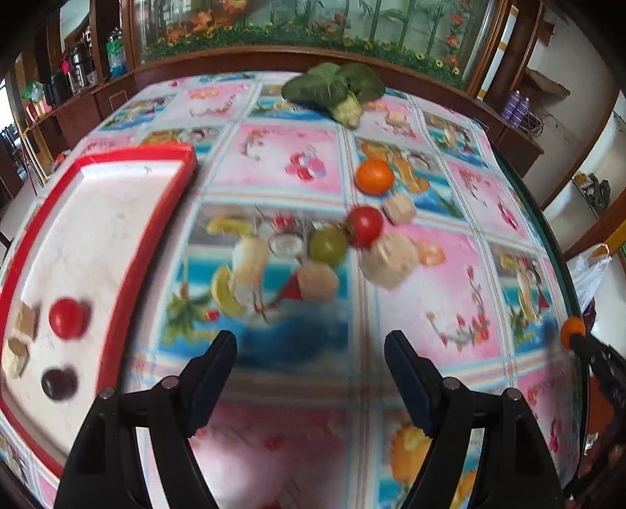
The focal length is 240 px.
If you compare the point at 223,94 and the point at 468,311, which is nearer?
the point at 468,311

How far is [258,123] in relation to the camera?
10.28 inches

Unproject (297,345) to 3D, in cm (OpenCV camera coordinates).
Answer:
(-0.7, 4.6, 14.0)

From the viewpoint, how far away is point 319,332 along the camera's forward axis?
0.145m

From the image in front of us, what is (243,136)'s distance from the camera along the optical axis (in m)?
0.243

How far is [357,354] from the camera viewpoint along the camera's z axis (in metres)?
0.141

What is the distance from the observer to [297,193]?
0.659ft

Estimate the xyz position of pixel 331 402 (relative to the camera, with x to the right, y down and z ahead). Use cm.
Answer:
(1.3, 7.7, 12.5)

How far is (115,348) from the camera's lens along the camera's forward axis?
0.100 meters

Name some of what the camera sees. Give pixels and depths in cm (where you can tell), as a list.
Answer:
- dark plum [59, 384]
- red-rimmed white tray [164, 204]: 14.4 cm
- green fruit [328, 244]: 15.2 cm
- red tomato [67, 318]
- leafy green vegetable [338, 91]: 24.4 cm

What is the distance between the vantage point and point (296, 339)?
0.465ft

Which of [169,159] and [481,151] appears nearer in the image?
[169,159]

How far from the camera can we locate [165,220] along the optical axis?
0.503 ft

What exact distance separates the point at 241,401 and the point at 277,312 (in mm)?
60

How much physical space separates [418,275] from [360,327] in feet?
0.217

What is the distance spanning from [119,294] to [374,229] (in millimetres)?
168

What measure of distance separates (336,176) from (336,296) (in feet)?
0.407

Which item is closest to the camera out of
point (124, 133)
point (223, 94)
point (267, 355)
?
point (267, 355)
